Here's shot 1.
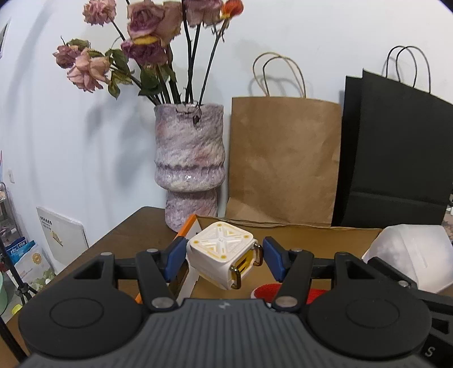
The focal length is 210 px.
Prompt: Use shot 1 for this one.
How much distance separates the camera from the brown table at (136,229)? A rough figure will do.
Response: 16 inches

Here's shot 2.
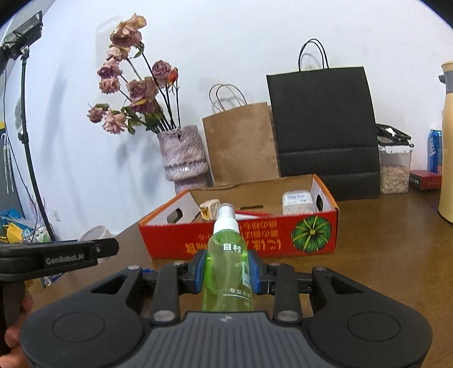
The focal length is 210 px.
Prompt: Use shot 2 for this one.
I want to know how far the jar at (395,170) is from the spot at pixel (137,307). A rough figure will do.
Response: 23 inches

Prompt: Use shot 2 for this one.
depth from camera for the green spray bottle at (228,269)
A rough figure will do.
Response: 5 inches

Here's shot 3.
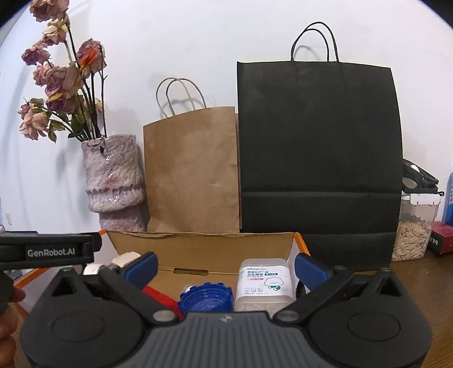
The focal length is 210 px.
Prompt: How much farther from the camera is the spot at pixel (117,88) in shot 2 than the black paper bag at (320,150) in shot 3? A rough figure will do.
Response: 10 inches

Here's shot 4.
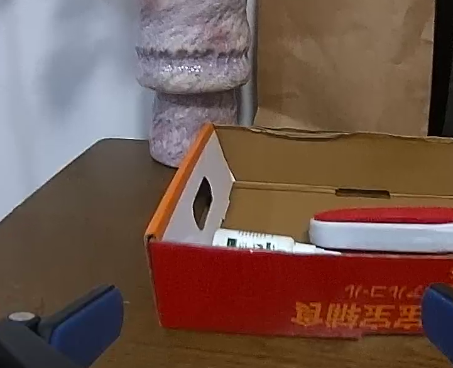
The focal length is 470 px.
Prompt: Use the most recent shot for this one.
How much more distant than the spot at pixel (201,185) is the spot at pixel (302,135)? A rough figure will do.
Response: 3 inches

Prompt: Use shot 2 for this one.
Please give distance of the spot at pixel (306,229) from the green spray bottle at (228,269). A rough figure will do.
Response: 8 inches

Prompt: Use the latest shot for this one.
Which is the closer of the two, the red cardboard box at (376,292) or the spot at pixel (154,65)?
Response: the red cardboard box at (376,292)

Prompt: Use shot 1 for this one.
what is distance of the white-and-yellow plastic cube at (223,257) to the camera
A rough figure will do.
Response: 5 inches

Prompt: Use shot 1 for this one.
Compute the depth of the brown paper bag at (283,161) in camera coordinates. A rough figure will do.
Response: 14 inches

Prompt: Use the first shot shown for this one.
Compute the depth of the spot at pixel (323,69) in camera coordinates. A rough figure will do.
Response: 13 inches

